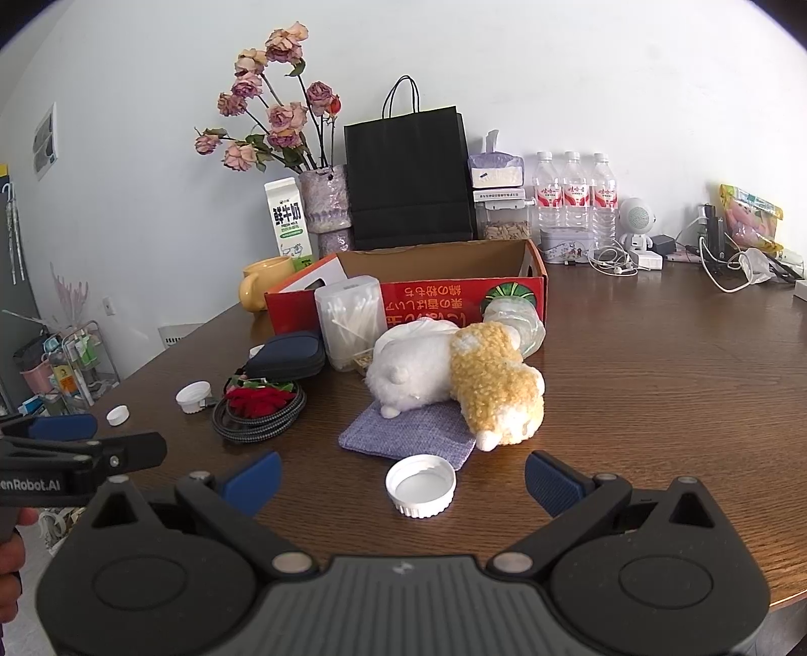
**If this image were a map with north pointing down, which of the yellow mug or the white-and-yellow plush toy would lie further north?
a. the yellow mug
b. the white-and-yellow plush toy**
b.

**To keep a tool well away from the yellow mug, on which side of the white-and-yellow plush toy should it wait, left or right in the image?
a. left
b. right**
b.

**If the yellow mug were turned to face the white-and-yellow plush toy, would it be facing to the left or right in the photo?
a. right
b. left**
a.

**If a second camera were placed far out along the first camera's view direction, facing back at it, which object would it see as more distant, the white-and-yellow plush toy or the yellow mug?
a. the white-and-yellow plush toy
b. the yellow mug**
a.

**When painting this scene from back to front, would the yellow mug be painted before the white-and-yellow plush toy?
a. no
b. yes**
b.

